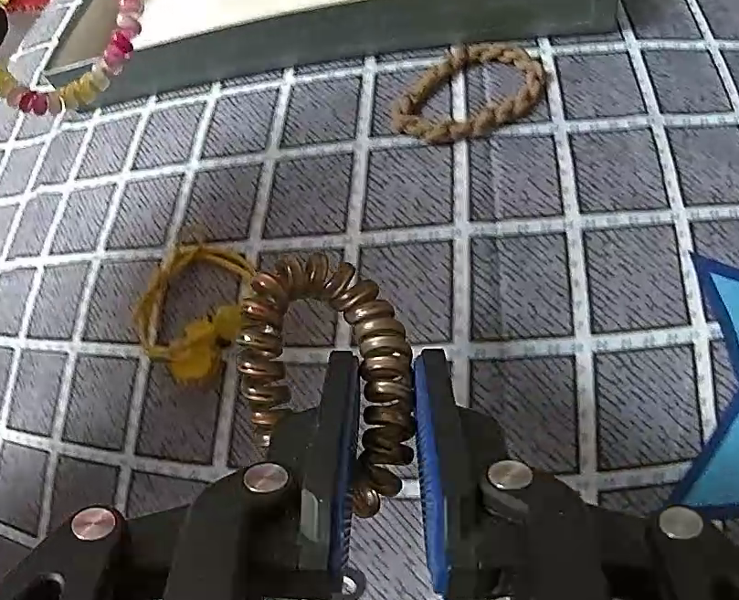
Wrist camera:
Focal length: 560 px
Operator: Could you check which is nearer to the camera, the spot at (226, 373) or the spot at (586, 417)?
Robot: The spot at (586, 417)
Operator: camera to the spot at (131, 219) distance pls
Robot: 9.3 in
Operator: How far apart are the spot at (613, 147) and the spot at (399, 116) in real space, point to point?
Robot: 3.3 in
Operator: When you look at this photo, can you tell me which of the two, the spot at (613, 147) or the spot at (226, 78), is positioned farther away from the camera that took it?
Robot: The spot at (226, 78)
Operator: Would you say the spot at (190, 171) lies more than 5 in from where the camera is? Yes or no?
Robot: Yes
